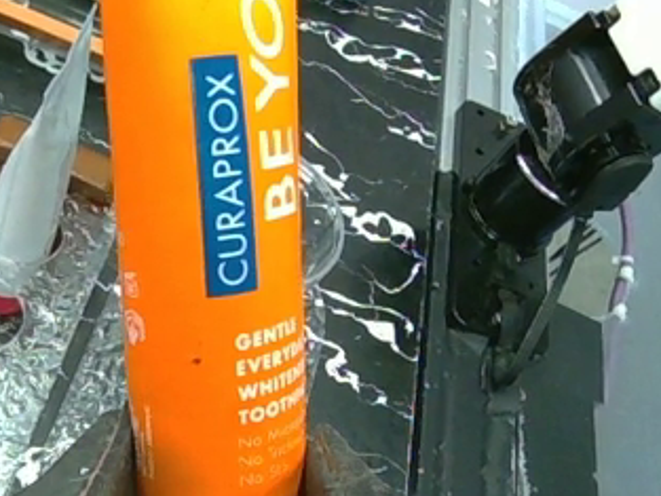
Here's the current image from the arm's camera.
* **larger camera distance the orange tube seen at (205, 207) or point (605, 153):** point (605, 153)
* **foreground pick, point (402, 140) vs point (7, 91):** point (7, 91)
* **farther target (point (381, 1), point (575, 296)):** point (381, 1)
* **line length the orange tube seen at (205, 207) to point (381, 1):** 0.590 meters
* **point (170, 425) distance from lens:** 0.120 meters
